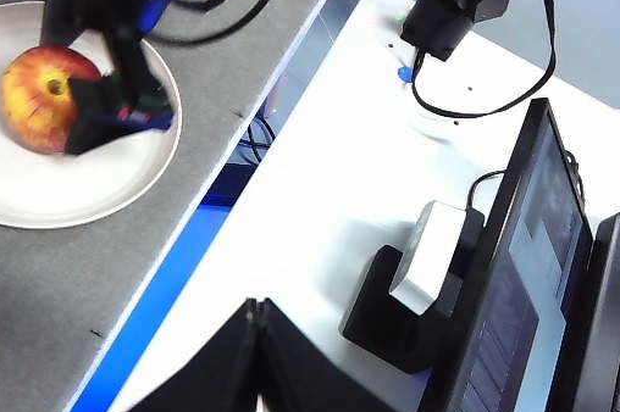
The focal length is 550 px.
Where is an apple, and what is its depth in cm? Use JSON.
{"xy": [38, 105], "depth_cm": 38.5}
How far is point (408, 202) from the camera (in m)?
0.484
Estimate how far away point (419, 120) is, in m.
0.528
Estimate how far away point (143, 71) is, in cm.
35.4
